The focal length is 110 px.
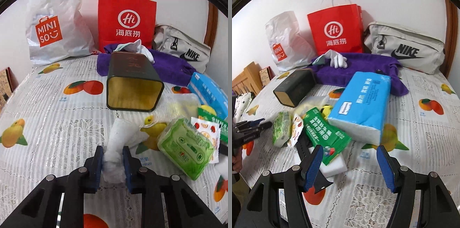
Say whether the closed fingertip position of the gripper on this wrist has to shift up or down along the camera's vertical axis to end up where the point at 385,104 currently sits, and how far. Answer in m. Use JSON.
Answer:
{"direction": "up", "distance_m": 0.060}

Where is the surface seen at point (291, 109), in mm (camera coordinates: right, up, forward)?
(-160, 13, 288)

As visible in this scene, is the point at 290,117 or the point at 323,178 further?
the point at 290,117

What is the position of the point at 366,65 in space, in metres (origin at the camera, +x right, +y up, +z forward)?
(0.081, 0.197, 0.395)

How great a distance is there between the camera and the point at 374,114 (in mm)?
162

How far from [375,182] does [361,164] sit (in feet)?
0.130

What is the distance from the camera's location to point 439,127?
0.182 m

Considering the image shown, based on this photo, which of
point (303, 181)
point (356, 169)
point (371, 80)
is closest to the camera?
point (303, 181)

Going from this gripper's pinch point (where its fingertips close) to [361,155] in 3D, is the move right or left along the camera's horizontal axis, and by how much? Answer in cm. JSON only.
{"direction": "right", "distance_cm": 2.1}

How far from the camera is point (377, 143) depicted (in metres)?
0.175

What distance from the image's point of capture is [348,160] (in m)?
0.174

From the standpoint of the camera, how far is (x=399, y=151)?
17.0 centimetres

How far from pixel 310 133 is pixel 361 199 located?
13.9cm

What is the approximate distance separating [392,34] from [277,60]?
569mm

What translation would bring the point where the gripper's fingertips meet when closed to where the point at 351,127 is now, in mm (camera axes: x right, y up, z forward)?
(3, 21, 40)

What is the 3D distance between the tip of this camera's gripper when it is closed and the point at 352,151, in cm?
6.2

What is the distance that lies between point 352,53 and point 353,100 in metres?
0.343

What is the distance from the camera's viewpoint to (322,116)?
206 mm

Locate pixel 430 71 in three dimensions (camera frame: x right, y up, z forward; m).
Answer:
(0.350, 0.188, 0.327)

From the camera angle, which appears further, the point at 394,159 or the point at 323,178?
the point at 323,178

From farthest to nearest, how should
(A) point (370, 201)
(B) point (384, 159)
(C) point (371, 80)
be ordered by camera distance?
(C) point (371, 80) → (A) point (370, 201) → (B) point (384, 159)

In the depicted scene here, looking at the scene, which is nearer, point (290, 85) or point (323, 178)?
point (323, 178)

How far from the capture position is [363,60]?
418mm

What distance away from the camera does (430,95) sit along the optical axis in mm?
251

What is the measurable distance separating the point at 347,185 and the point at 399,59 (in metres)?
0.447

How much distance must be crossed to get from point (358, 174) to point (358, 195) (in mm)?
36

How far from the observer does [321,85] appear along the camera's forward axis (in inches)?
13.38
